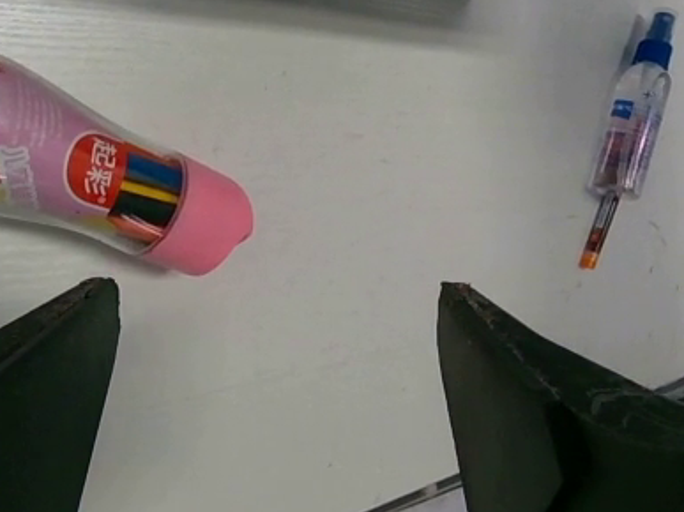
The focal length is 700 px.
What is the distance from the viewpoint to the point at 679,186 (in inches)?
22.38

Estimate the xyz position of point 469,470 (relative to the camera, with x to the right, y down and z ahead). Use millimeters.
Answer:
(22, 37, 124)

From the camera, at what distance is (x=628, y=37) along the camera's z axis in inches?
18.99

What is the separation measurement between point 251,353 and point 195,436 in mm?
45

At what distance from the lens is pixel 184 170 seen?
24.8 centimetres

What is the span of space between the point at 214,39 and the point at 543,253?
0.27 meters

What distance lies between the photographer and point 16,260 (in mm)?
249

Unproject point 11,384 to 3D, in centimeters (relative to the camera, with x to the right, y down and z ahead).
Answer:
(-4.6, 1.8, 9.5)

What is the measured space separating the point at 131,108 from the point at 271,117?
2.62 inches

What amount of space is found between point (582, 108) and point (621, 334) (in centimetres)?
18.7

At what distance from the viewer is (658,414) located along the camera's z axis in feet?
0.26

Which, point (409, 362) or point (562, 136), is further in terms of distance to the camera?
point (562, 136)

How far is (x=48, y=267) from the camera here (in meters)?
0.26

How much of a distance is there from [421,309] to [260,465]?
0.12 m

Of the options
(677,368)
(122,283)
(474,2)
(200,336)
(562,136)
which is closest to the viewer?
(122,283)

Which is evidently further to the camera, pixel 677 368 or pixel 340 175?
pixel 677 368

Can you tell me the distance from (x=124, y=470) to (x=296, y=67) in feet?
0.63

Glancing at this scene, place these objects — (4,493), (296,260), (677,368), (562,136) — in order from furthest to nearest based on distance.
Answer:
1. (677,368)
2. (562,136)
3. (296,260)
4. (4,493)

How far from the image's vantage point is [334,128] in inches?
13.10

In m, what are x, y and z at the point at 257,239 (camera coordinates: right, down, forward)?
(-0.039, -0.008, 0.316)

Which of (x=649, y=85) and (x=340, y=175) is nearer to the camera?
(x=340, y=175)

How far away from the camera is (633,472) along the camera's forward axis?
0.06m

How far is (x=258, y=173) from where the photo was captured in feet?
1.02
